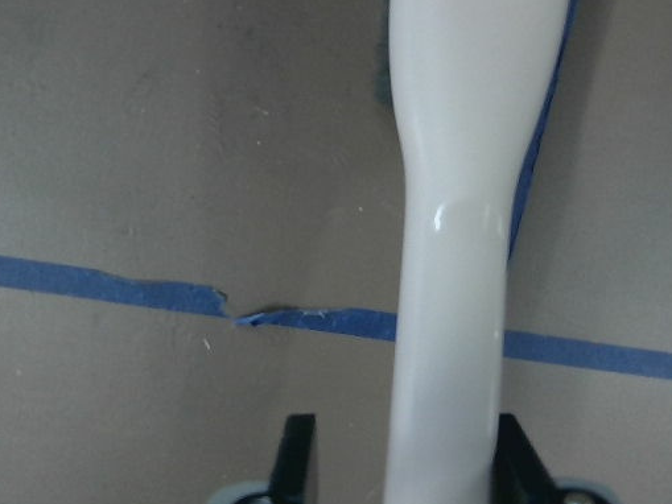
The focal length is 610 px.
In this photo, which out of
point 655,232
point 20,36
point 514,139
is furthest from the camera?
point 655,232

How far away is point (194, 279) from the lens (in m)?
0.194

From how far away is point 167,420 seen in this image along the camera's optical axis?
0.209m

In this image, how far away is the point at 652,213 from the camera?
192 millimetres

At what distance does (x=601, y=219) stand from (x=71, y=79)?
16.5cm

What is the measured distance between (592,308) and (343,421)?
92mm

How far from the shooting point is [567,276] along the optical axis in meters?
0.197

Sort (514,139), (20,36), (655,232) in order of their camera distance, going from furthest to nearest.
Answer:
(655,232) > (20,36) > (514,139)

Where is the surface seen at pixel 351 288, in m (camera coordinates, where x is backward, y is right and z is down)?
(-0.197, 0.005, 0.012)

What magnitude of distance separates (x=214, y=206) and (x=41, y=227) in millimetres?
52

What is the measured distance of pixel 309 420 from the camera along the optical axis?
0.631 feet

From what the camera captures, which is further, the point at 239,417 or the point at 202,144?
the point at 239,417

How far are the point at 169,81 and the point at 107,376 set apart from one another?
0.320 feet

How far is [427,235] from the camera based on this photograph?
0.437 ft

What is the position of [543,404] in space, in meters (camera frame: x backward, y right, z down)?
(-0.212, 0.072, 0.053)

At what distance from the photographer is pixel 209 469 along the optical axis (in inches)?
8.48

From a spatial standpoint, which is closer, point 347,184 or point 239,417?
point 347,184

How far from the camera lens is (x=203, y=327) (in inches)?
7.84

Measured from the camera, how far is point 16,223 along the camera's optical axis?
186mm

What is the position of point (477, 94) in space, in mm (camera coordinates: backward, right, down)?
(-129, 30, -34)

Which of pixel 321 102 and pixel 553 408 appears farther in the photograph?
pixel 553 408

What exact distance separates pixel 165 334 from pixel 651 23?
177 millimetres
